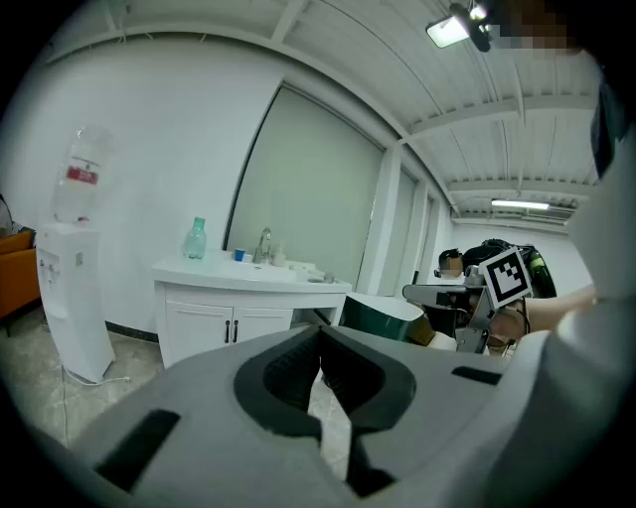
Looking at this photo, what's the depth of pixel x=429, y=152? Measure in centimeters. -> Around 178.7 cm.
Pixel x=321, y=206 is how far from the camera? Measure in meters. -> It's 1.433 m away.
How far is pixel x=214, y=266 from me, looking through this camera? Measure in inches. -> Close to 27.4 in.
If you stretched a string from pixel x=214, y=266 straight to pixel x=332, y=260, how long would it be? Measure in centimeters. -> Roughly 114.1 cm.
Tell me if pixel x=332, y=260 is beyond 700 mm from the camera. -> Yes
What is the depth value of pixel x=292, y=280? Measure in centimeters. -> 76.8 cm.
